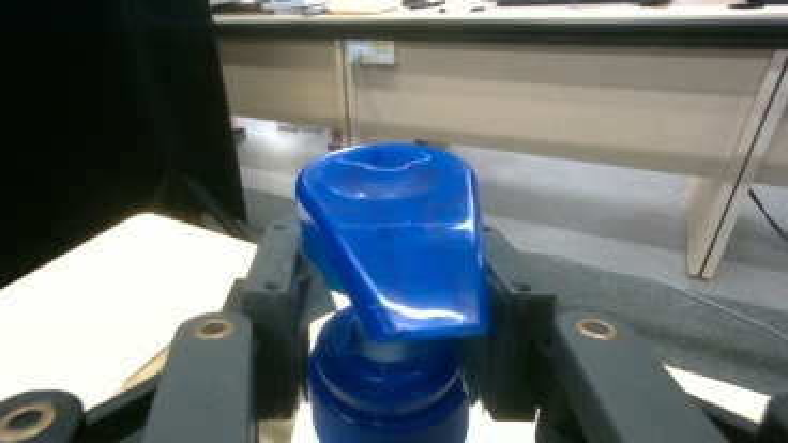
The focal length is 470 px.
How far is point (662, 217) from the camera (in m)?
1.712
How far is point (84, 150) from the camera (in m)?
1.372
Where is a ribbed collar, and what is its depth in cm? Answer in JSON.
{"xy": [390, 390], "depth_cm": 7.3}
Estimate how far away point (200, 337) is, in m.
0.068
